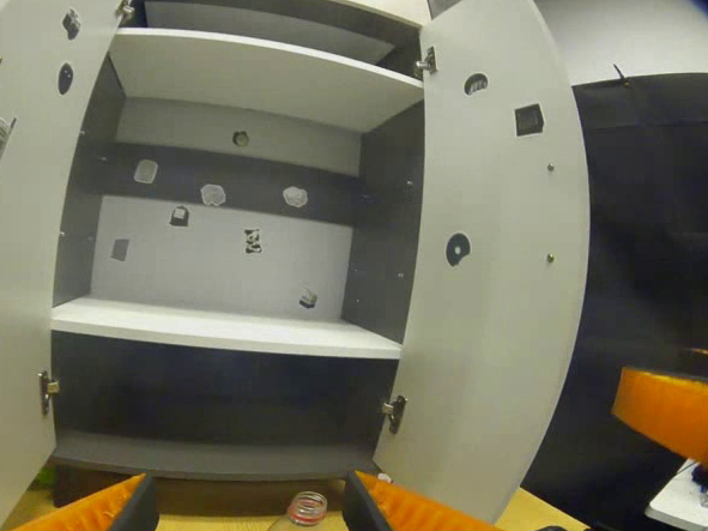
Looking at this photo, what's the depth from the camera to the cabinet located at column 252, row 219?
71.1 centimetres.
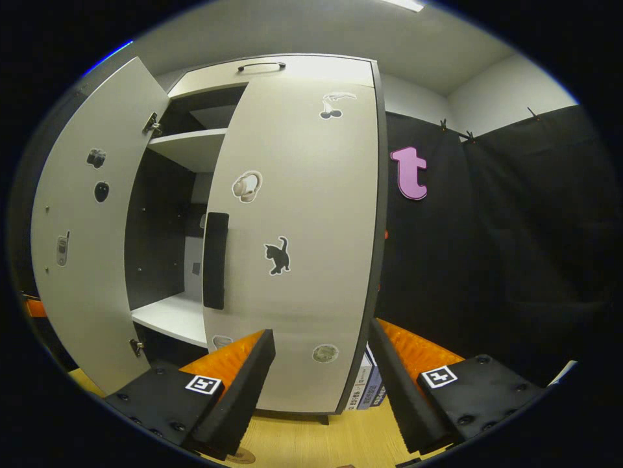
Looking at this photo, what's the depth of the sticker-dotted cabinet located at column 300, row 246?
30.0 centimetres.
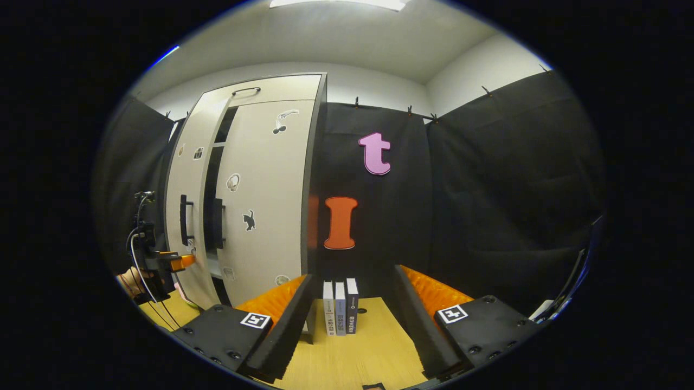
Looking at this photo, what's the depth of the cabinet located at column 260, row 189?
39.7 centimetres.
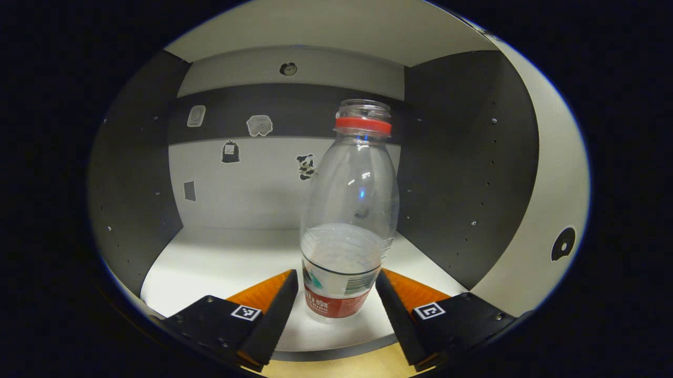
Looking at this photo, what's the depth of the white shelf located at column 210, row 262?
19.5 centimetres.
